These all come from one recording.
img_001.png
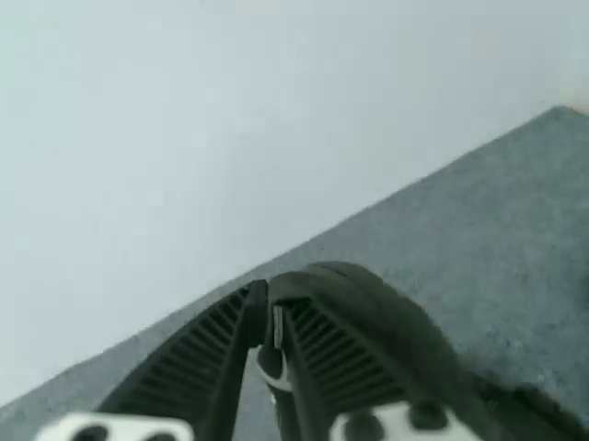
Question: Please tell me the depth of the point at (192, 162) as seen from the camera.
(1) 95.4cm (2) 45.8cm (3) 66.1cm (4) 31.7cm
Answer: 2

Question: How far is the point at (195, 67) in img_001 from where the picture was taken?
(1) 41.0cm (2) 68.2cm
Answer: 1

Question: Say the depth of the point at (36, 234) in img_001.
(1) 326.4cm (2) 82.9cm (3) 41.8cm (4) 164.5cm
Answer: 3

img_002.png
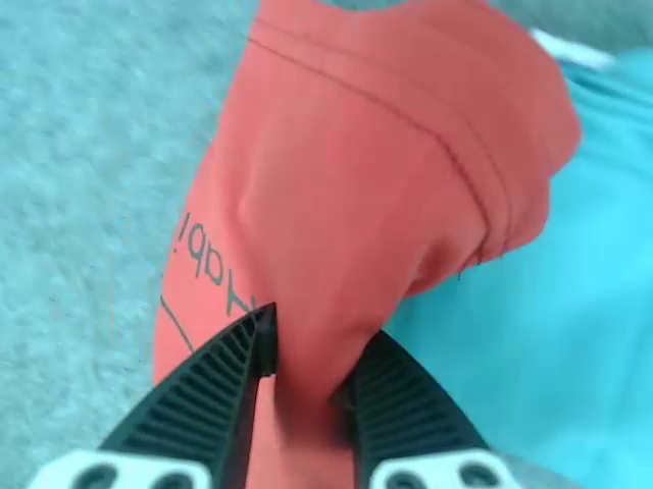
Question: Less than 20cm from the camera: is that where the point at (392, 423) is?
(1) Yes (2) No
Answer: 1

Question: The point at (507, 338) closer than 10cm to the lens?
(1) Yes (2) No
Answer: 2

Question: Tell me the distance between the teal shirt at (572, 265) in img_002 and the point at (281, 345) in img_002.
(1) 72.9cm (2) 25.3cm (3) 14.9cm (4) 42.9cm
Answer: 3

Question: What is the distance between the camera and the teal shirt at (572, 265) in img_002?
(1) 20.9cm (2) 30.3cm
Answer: 1

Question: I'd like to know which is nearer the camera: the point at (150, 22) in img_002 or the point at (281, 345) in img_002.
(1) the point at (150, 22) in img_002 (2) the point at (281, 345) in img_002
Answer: 2

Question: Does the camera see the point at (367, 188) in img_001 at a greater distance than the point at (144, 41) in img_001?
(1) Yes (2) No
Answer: 1

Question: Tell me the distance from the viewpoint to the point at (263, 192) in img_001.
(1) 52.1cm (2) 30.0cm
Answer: 1

